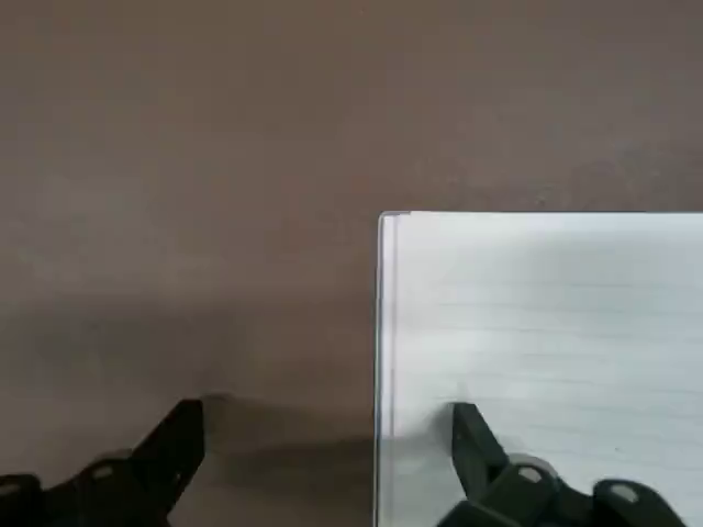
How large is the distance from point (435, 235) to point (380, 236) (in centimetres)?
1.9

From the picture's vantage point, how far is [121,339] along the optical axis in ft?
0.51

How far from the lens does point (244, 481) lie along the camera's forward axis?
154 millimetres

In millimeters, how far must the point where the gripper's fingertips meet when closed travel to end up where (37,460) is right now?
110

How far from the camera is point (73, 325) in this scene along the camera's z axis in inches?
6.11

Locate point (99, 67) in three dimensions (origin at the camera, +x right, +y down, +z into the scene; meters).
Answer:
(-0.092, -0.073, 0.153)

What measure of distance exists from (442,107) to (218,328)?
0.11 metres

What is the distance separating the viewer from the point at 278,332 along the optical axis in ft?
0.50

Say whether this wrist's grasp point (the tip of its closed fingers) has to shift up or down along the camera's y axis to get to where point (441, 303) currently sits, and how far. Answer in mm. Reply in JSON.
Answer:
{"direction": "up", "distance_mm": 39}

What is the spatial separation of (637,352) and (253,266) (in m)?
0.14

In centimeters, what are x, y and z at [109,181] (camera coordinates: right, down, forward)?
(-8.9, -3.2, 15.4)

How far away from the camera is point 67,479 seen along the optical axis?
0.16 metres

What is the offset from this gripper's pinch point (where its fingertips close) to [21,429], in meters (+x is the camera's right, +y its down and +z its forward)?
(-0.114, 0.009, 0.000)

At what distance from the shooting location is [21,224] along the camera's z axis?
15.5cm

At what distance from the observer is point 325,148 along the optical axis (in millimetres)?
151

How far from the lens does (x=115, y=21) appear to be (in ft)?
0.50

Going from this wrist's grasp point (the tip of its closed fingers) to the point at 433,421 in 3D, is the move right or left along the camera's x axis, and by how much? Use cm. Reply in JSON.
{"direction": "right", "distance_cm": 3.6}

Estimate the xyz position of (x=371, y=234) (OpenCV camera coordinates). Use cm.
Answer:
(0.7, -1.2, 15.1)

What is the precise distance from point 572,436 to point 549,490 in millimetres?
66

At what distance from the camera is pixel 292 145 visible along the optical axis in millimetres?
152
